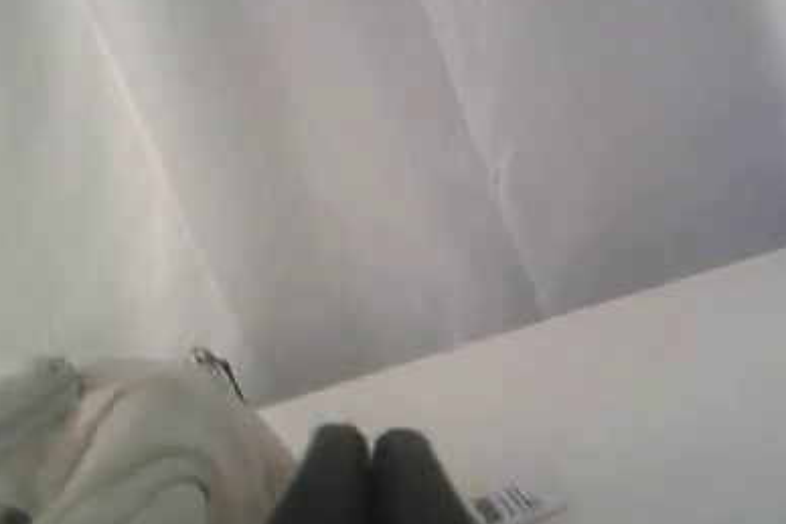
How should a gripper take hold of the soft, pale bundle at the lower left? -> Pinch a raised fold gently and lift slowly so it doesn't snag.
Tell me how the hand must move, in its own frame, to be at the small printed label @ column 515, row 504. A rough figure will do. Spell it out. -> right: three inches / down: ten inches / forward: fourteen inches
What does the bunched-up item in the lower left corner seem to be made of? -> Soft, pale fabric
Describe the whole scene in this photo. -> Two dark gripper fingers point into view from the bottom, over a plain white surface. A crumpled pale bundle lies at the lower left with a small dark, shiny piece by its upper edge, and something white with black printed marks is partly visible near the fingertips. Behind it all hangs a white, curtain-like backdrop with long folds.
